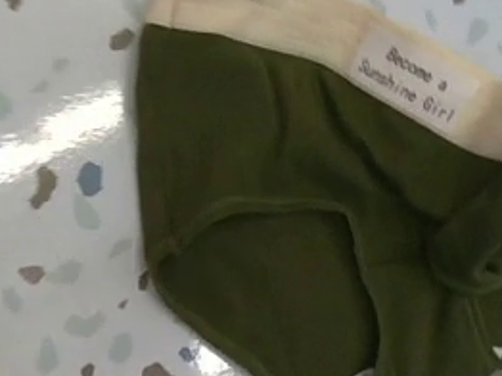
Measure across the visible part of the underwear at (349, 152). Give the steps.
Actual size ≈ 18.6 cm
Edges: (242, 366), (412, 30)
Apparent size = √((412 - 242)² + (366 - 30)²) = 377 px
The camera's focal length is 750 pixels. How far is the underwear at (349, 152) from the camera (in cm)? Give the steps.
Distance from the camera = focal length · actual size / apparent size = 750 · 18.6 / 377 = 37.0 cm
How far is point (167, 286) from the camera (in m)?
0.352
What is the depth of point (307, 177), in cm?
37.8
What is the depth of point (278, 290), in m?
0.377
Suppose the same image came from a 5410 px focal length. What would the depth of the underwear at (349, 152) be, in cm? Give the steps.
Distance from the camera = focal length · actual size / apparent size = 5410 · 18.6 / 377 = 266.9 cm
